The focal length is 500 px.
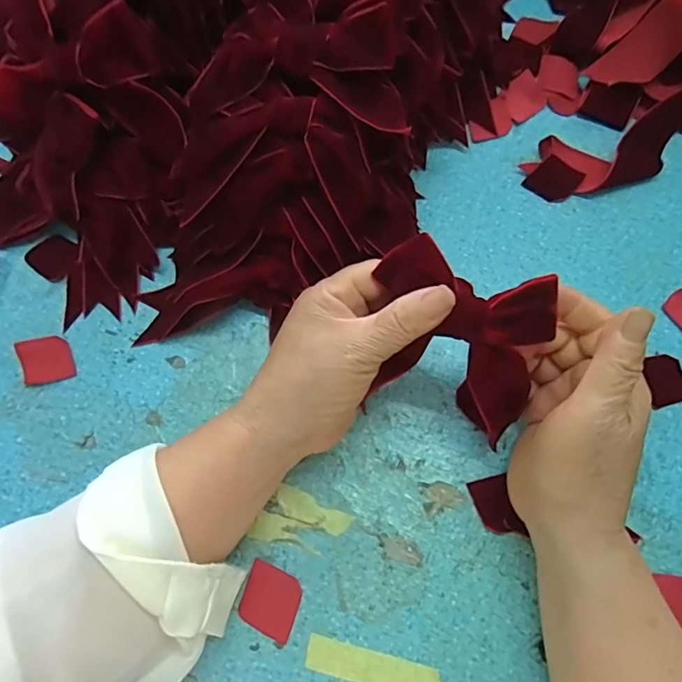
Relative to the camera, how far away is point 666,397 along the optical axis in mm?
326

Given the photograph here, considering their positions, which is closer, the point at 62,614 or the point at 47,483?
the point at 62,614

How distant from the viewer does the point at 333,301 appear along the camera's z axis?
0.272m

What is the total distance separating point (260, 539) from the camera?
307 mm

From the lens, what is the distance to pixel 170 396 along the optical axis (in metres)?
0.336

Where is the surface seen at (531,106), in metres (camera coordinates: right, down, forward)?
(0.153, -0.189, 0.401)

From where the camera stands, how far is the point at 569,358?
285mm

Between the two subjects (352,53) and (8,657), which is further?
(352,53)

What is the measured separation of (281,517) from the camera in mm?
311

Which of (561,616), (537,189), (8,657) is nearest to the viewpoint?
(8,657)

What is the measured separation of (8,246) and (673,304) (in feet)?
1.572

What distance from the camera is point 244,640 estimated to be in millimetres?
290

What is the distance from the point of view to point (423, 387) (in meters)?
0.335

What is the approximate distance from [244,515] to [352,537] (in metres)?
0.073

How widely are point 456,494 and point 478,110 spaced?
0.292 metres

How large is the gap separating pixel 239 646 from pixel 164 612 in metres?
0.071

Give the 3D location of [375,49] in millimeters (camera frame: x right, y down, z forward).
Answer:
(21, -176, 301)

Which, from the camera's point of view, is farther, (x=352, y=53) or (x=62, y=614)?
(x=352, y=53)

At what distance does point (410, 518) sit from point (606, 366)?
0.147 m

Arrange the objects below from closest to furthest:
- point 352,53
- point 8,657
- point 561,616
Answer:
point 8,657, point 561,616, point 352,53

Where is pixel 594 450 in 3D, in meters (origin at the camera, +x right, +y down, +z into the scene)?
(0.118, 0.051, 0.232)

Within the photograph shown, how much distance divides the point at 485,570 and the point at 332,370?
16.1cm

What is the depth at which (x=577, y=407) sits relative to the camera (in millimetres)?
240
